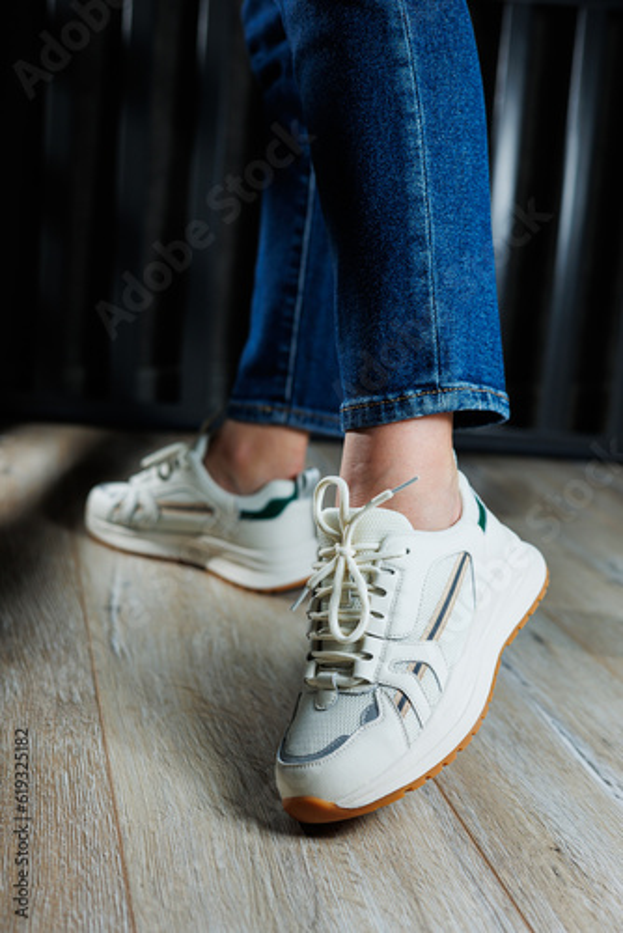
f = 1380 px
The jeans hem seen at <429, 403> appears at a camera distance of 35.1 in.
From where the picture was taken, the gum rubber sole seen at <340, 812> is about 32.6 in away.
